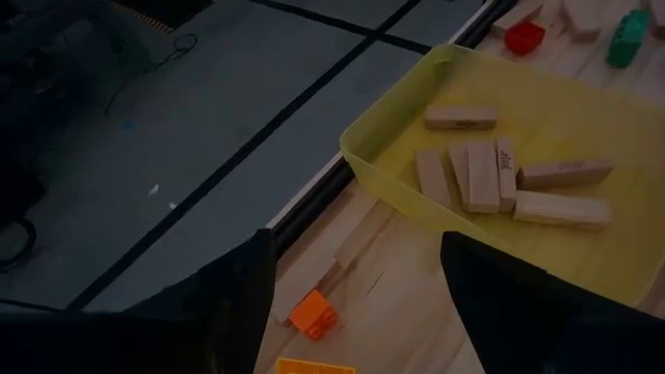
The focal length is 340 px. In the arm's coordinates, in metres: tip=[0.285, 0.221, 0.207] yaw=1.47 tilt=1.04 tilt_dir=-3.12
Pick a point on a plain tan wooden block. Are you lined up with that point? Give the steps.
Plain tan wooden block: pixel (580, 171)
Where the gripper would land if it went straight down: (402, 372)
Error right in the picture ≈ 0.180 m
Error up in the picture ≈ 0.147 m
Picture right, in the arm's axes = (cos(yaw), sin(yaw)) = (cos(1.47), sin(1.47)) = (0.101, 0.995)
Picture up, in the arm's axes = (-sin(yaw), cos(yaw)) = (-0.995, 0.101)
Move = error right * picture right + error up * picture up = 0.180 * (0.101, 0.995) + 0.147 * (-0.995, 0.101) = (-0.128, 0.194) m
Goal = tip + move = (0.285, 0.221) + (-0.128, 0.194) = (0.157, 0.415) m
Length of the move = sqrt((-0.128)^2 + 0.194^2) = 0.232 m
Lined up (within 0.02 m)? 0.232 >= 0.02, so no
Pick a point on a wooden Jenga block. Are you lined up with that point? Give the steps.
Wooden Jenga block: pixel (428, 156)
Where the gripper would land if it went straight down: (402, 372)
Error right in the picture ≈ 0.054 m
Error up in the picture ≈ 0.195 m
Picture right, in the arm's axes = (cos(yaw), sin(yaw)) = (cos(1.47), sin(1.47)) = (0.101, 0.995)
Picture up, in the arm's axes = (-sin(yaw), cos(yaw)) = (-0.995, 0.101)
Move = error right * picture right + error up * picture up = 0.054 * (0.101, 0.995) + 0.195 * (-0.995, 0.101) = (-0.189, 0.073) m
Goal = tip + move = (0.285, 0.221) + (-0.189, 0.073) = (0.096, 0.294) m
Length of the move = sqrt((-0.189)^2 + 0.073^2) = 0.203 m
Lined up (within 0.02 m)? 0.203 >= 0.02, so no
